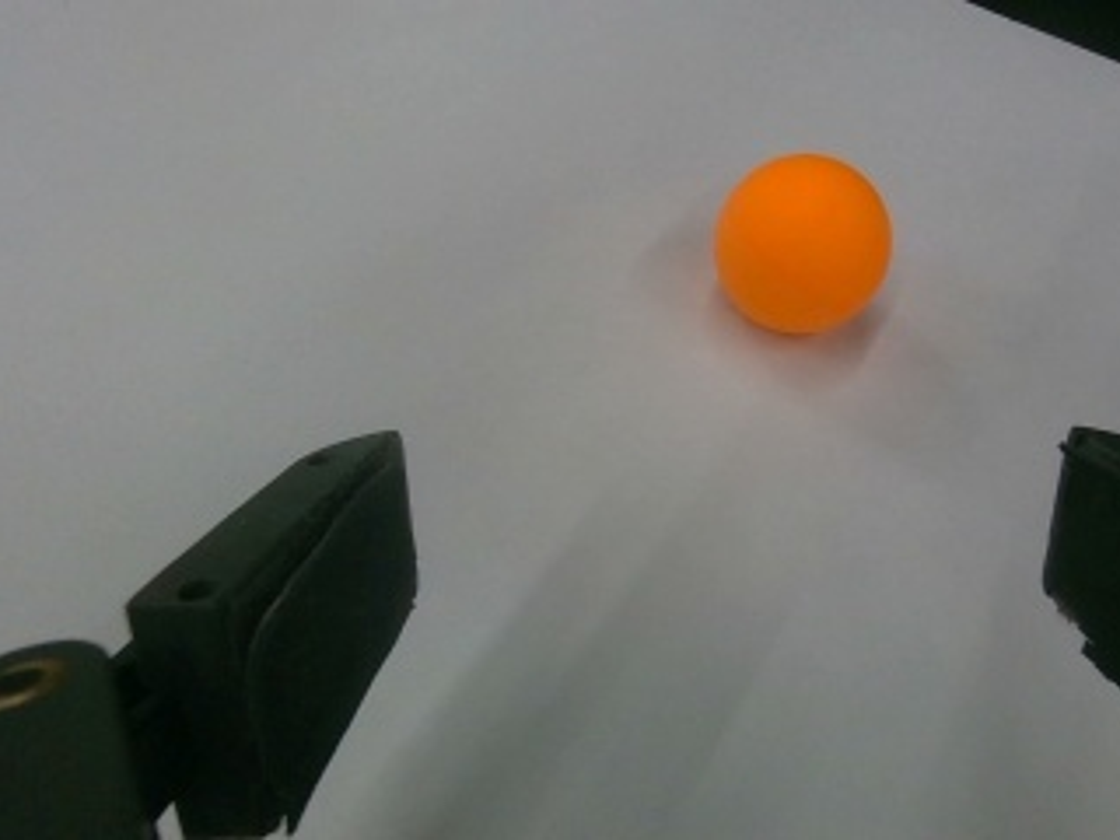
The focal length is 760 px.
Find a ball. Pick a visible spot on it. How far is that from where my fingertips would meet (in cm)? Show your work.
Where the fingertips would meet: at (719, 470), depth: about 11.4 cm
Ball: at (803, 243), depth: about 16.0 cm
Forward = object depth - fingertip depth = 16.0 - 11.4 = 4.6 cm
Right of the fingertips: about 2.1 cm
Down from the fingertips: about -4.5 cm
Distance = sqrt(forward^2 + right^2 + down^2) = sqrt(4.6^2 + 2.1^2 + (-4.5)^2) = 6.8 cm
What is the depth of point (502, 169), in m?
0.207
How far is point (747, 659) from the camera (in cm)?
13.7
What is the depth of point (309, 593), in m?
0.070
